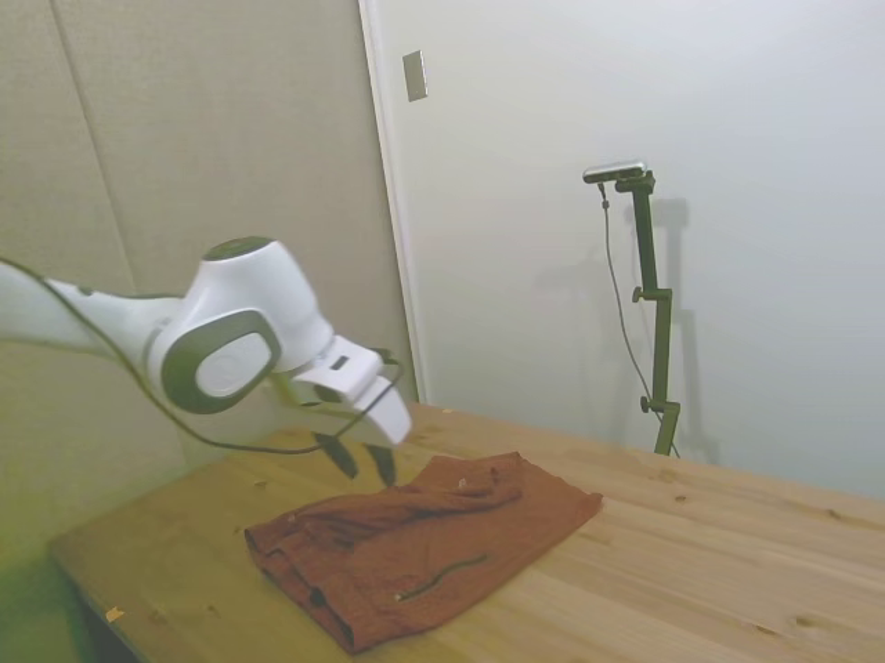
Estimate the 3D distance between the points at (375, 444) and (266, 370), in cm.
17.5
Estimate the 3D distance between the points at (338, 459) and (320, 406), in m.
0.110
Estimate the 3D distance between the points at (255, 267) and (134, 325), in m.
0.145
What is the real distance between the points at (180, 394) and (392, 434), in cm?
21.3
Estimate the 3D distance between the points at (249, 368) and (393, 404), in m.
0.157
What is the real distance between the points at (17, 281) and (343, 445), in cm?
38.9
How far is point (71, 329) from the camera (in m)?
0.508
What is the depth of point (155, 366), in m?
0.487
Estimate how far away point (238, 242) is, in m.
0.543
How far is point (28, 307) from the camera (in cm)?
47.4
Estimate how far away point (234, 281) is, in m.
0.507
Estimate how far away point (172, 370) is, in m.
0.475
